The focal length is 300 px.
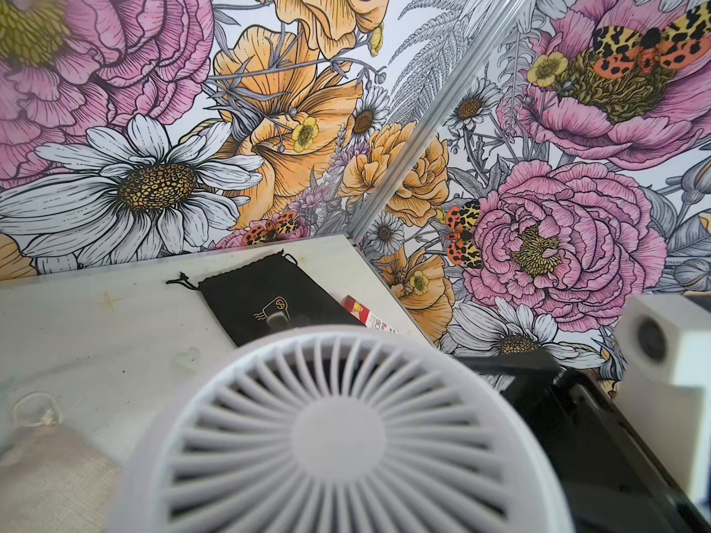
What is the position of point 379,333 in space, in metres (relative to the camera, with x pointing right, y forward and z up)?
(0.007, 0.088, -0.018)

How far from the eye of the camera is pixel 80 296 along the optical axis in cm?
39.5

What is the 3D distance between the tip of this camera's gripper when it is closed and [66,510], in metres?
0.364

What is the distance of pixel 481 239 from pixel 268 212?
50.5cm

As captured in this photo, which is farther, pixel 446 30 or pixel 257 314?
pixel 446 30

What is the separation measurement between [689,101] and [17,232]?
0.992 metres

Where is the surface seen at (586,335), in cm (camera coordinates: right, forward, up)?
(47.6, 64.8, -13.2)

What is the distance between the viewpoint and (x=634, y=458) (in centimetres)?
15.9

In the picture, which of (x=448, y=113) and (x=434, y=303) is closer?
(x=448, y=113)

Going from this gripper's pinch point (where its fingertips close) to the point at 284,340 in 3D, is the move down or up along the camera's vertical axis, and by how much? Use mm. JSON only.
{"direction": "up", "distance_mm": 28}

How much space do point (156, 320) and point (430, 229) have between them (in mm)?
650

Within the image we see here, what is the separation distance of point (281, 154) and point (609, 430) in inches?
21.00

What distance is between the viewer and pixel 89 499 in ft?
0.942

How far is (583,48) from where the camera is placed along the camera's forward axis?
574 mm

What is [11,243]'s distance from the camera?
1.120 feet

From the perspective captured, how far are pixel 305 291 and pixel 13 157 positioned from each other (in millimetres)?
425

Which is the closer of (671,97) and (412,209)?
(671,97)

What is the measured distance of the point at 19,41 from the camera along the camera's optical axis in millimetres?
240

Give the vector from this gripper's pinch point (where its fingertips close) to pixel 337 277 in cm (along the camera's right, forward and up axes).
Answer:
(-4.3, 64.0, 2.4)

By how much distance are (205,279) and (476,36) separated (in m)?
0.723

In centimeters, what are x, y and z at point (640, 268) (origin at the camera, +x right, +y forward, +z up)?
(52.5, 58.2, -0.3)

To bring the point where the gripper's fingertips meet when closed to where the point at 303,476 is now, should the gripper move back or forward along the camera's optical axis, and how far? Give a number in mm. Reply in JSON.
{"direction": "back", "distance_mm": 33}

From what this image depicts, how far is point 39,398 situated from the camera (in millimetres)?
311

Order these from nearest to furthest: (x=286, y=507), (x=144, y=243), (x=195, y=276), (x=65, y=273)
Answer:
(x=286, y=507) < (x=65, y=273) < (x=144, y=243) < (x=195, y=276)

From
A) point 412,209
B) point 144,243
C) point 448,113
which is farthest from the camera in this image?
point 412,209

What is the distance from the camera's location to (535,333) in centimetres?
70.5

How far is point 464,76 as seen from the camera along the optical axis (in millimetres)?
694
